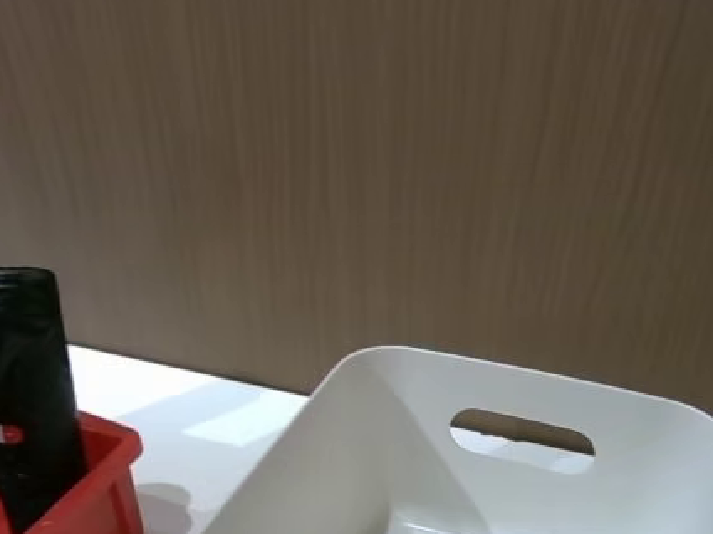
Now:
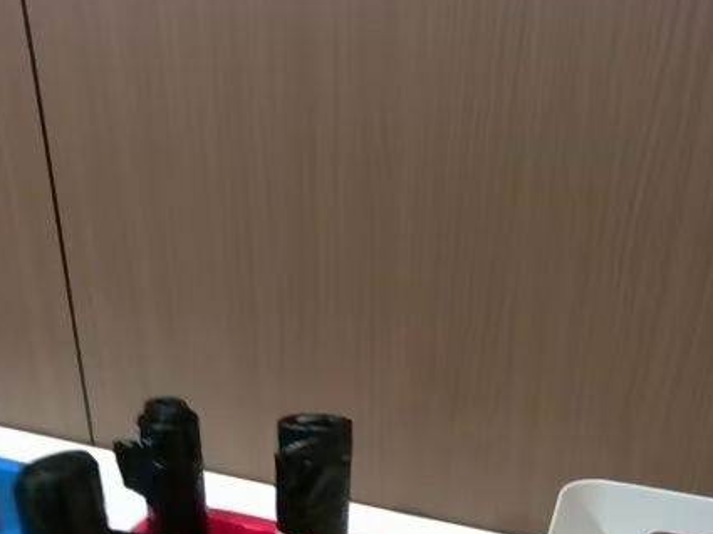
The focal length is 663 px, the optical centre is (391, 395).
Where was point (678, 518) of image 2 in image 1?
[497, 393]
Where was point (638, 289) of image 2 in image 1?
[470, 95]
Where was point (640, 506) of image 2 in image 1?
[453, 377]
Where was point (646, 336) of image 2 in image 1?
[484, 160]
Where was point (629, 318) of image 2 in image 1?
[462, 135]
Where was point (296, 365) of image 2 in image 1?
[90, 204]
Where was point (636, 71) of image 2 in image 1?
out of view
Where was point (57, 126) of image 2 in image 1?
out of view
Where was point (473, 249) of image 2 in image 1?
[265, 42]
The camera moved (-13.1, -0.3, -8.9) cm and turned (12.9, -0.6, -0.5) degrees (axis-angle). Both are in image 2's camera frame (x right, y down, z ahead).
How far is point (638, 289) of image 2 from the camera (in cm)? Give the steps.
Match in image 1: (470, 95)
Lens distortion: small
Without the rotation = (470, 95) rotated by (-12.9, 0.6, 0.5) degrees = (473, 261)
Parallax in x = 473 − 638 = -165 px
Pixels from centre = 473 − 391 = 82 px
Depth = (focal length × move right − pixels from centre × move ahead) ÷ parallax = (663 × (-13.1) − 82 × (-8.9)) ÷ (-165) = (-8685.3 − (-729.8)) ÷ (-165) = -7955.5 ÷ (-165) = 48.2 cm
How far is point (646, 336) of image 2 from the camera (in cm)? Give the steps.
Match in image 1: (484, 160)
Lens distortion: small
Without the rotation = (484, 160) rotated by (-12.9, 0.6, 0.5) degrees = (487, 319)
Parallax in x = 487 − 646 = -159 px
Pixels from centre = 487 − 391 = 96 px
Depth = (focal length × move right − pixels from centre × move ahead) ÷ parallax = (663 × (-13.1) − 96 × (-8.9)) ÷ (-159) = (-8685.3 − (-854.4)) ÷ (-159) = -7830.9 ÷ (-159) = 49.3 cm
